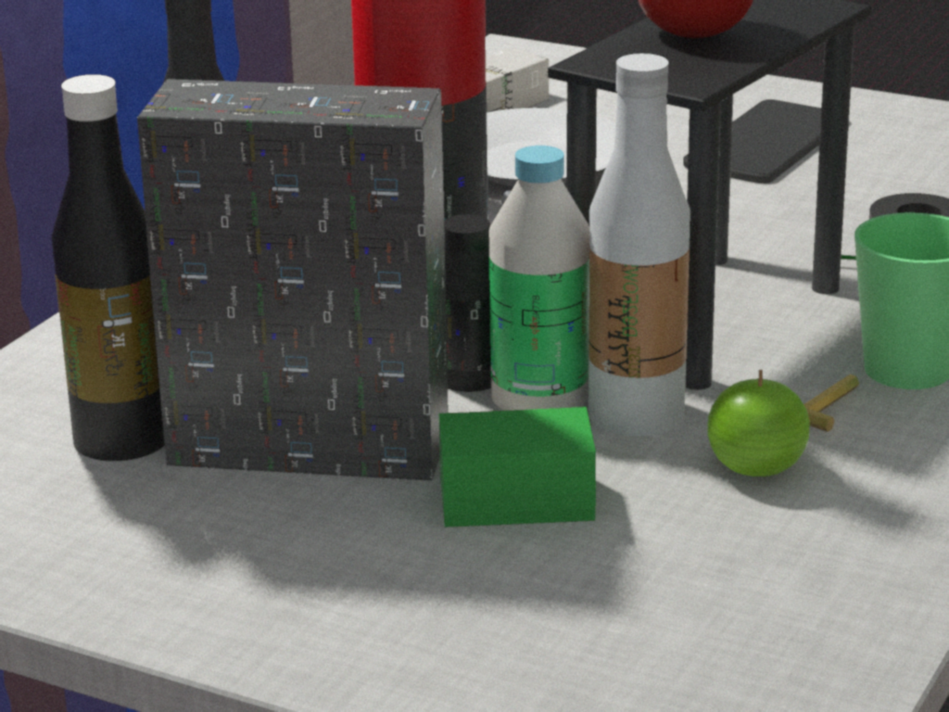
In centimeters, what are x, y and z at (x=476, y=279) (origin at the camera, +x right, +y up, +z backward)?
(0.1, 4.8, -145.5)

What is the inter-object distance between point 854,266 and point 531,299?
0.33 metres

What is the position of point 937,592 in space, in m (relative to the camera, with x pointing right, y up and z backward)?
(0.252, -0.129, -1.264)

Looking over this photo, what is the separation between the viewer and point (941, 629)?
123.1cm

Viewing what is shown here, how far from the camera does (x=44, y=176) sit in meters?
1.93

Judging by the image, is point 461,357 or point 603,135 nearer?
point 461,357

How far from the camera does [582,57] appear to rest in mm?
1457

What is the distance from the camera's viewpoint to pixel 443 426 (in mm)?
1348

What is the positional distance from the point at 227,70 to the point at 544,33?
2.04m

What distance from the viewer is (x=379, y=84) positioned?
59.66 inches

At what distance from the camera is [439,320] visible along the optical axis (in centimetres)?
138.1

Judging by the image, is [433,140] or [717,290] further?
[717,290]

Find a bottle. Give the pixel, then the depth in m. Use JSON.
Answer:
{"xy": [638, 265], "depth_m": 1.380}

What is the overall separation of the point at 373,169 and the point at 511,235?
139 mm

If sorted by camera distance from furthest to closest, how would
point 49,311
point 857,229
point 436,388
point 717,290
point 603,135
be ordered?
point 49,311, point 603,135, point 717,290, point 857,229, point 436,388

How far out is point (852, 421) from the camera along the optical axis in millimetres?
1443

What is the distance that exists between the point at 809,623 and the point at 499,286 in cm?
31.1

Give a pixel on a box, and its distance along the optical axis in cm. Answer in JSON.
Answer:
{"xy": [297, 275], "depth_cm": 133.6}

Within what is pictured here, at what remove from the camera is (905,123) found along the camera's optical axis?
6.256 feet
